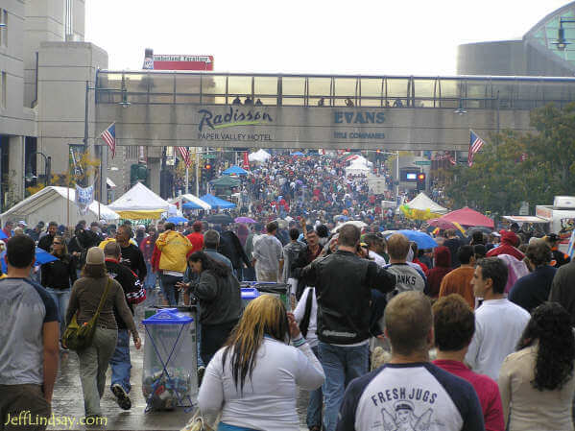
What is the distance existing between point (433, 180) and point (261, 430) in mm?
69078

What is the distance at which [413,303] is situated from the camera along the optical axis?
11.8 feet

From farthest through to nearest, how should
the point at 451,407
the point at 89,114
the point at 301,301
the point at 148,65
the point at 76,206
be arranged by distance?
the point at 148,65 > the point at 89,114 > the point at 76,206 > the point at 301,301 > the point at 451,407

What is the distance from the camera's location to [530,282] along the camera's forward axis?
7874 millimetres

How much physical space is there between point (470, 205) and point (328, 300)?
42.3 meters

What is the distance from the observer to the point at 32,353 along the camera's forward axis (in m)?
5.41

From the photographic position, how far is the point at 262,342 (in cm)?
449

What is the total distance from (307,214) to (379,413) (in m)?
45.6

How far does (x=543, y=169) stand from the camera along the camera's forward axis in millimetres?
36494

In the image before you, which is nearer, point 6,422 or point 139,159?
point 6,422

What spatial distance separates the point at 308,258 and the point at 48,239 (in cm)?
495

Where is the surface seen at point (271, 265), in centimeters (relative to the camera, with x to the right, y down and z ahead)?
(-31, 94, 1653)

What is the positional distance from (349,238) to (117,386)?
10.8ft

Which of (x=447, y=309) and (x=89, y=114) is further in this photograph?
(x=89, y=114)

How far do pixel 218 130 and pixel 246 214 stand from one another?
4.48 metres

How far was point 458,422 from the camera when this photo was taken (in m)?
3.49

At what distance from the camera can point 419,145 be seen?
144 feet

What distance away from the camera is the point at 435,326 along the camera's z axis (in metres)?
3.97

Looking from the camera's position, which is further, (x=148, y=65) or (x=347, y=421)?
(x=148, y=65)

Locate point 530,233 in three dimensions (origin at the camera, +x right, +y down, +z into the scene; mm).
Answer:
(5792, 435, 20841)

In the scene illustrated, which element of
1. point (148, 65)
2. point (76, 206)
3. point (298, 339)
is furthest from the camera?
point (148, 65)

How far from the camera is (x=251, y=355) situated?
14.5ft

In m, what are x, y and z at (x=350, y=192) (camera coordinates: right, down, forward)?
(5.19, -1.89, 71.62)
